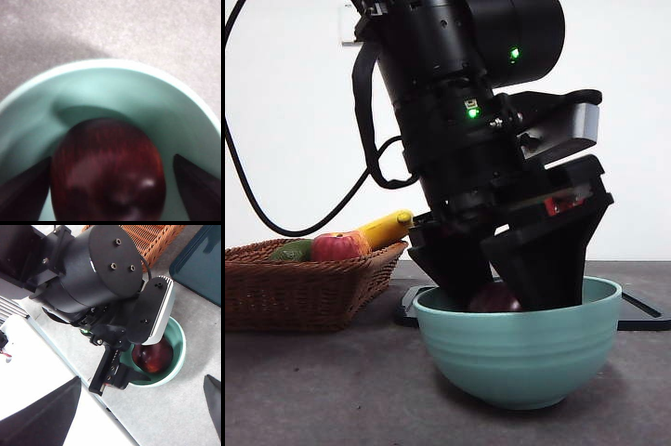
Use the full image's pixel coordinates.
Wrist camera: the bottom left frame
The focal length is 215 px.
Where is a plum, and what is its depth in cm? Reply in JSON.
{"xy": [152, 356], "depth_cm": 30.6}
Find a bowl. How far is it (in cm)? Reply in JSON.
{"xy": [179, 346], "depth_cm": 31.5}
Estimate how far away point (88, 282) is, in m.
0.154
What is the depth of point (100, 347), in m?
0.422
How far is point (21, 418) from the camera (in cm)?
7.8
